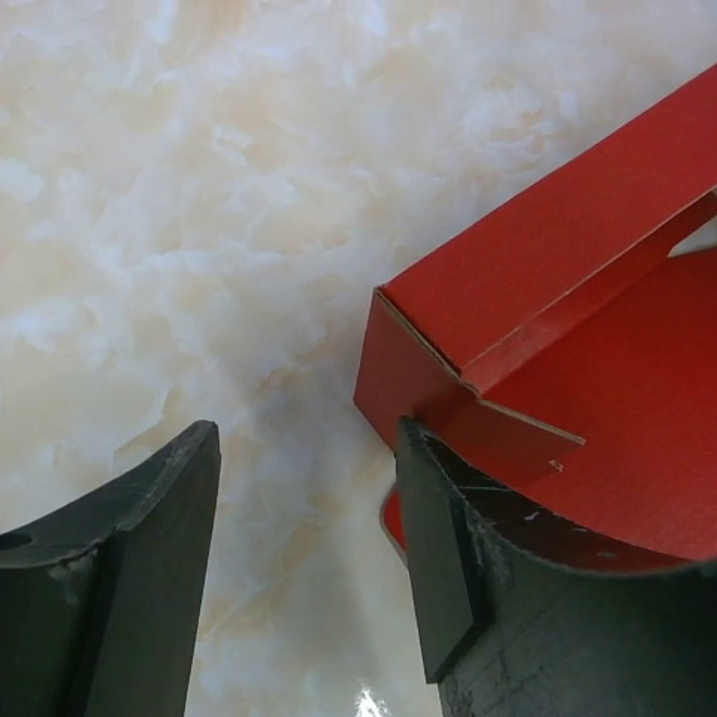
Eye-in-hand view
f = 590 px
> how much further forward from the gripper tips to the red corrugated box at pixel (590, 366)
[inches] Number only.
1.6
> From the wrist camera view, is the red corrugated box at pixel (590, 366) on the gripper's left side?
No.
